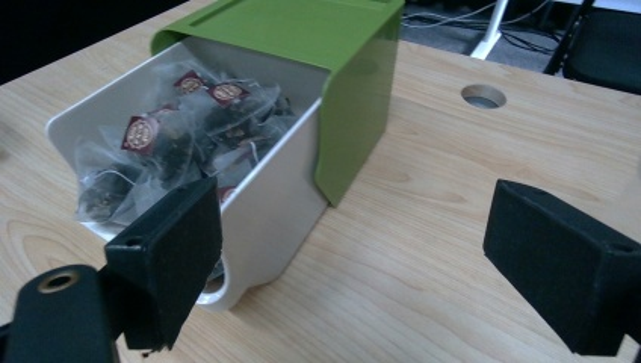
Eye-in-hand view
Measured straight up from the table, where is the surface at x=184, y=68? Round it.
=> 4 inches
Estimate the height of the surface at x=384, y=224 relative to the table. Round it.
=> 0 inches
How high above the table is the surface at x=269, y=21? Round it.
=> 5 inches
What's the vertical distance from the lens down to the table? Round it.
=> 9 inches
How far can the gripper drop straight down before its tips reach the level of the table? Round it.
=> 5 inches
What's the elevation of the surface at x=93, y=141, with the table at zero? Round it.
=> 4 inches
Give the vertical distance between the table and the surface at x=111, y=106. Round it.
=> 4 inches
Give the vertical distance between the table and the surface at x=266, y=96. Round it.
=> 5 inches
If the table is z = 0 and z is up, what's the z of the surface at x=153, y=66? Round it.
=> 4 inches
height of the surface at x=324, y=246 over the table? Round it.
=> 0 inches
